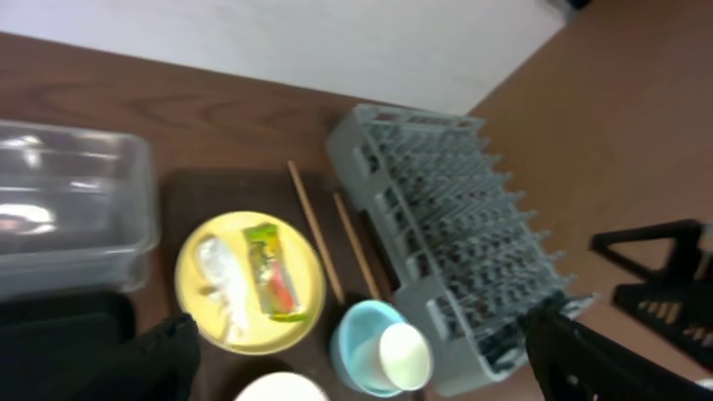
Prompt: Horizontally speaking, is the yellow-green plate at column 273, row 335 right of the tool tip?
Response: No.

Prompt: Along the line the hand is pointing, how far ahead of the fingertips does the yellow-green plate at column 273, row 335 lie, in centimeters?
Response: Around 25.3 centimeters to go.

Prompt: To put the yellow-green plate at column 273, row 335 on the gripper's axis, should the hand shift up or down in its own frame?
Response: It's down in the gripper's frame.

